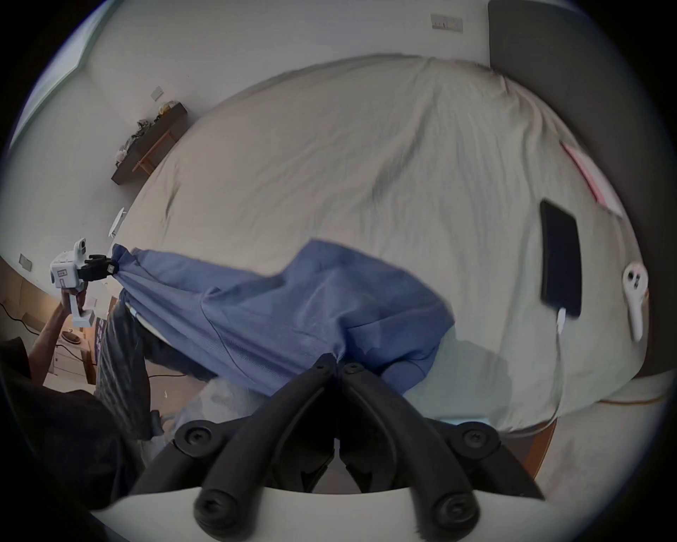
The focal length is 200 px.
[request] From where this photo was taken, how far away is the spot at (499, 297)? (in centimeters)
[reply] Roughly 16.8 centimeters from the viewpoint.
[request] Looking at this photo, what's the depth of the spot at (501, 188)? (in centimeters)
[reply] About 21.0 centimeters.
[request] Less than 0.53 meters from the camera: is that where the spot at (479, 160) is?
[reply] yes
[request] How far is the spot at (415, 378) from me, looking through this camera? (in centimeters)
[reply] I'd estimate 14.6 centimeters.
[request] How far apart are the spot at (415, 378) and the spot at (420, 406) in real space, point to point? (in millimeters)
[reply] Around 39 millimeters.
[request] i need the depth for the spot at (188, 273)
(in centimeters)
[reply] Estimated at 27.0 centimeters.
